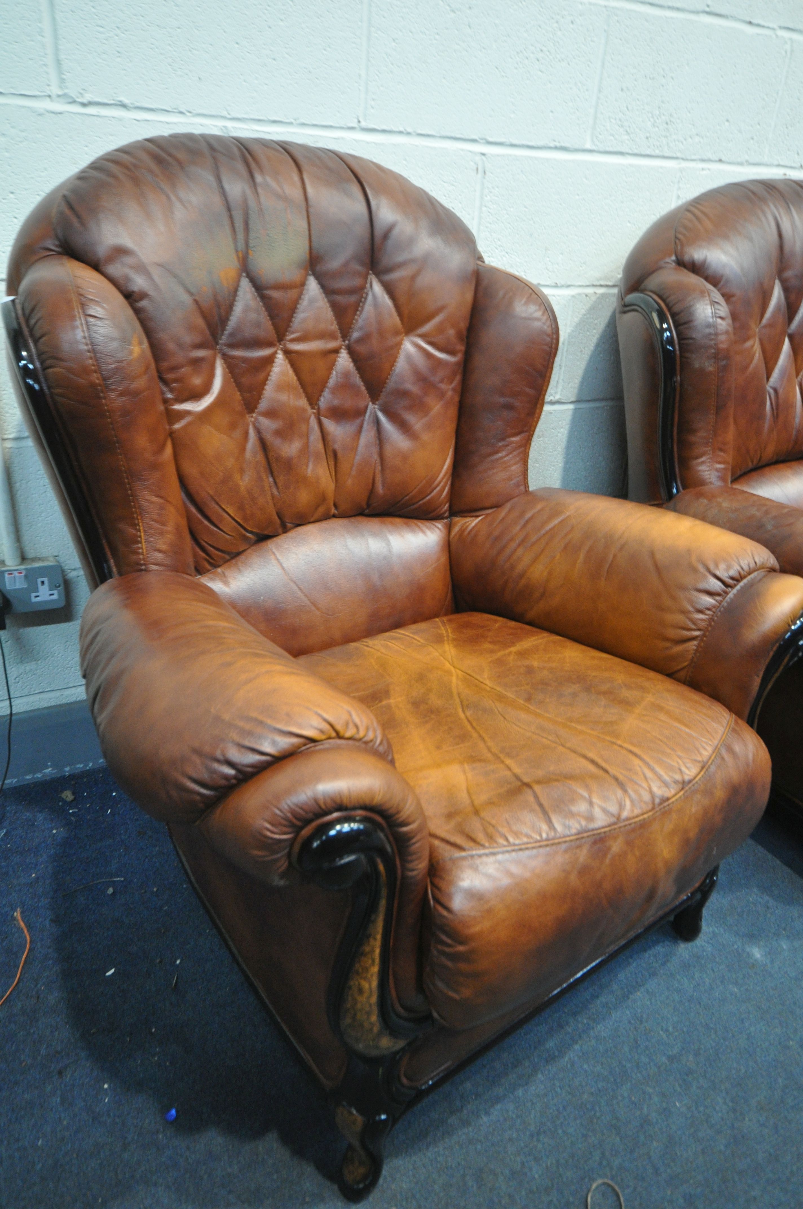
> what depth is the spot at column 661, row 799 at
1.147 metres
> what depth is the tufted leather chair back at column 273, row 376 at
1.468 metres
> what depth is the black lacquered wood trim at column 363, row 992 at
1.014 metres
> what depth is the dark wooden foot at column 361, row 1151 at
1.125 metres
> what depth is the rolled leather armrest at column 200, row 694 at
0.948 metres
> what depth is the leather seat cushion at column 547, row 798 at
1.105 metres
